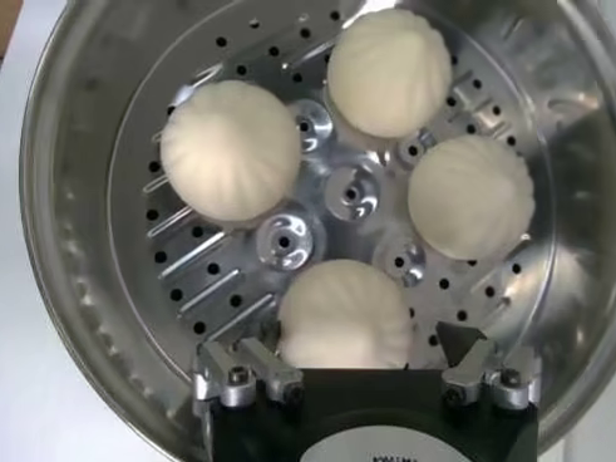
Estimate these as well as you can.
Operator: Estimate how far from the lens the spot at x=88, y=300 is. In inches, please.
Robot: 7.1 inches
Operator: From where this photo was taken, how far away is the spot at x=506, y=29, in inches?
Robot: 9.9 inches
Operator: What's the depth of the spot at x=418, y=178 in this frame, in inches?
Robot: 9.4 inches
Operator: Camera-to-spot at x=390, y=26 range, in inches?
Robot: 8.9 inches
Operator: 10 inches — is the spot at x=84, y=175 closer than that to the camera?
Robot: yes
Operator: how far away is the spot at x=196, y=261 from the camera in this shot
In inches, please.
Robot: 9.5 inches
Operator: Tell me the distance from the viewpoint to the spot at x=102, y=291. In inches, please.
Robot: 8.1 inches
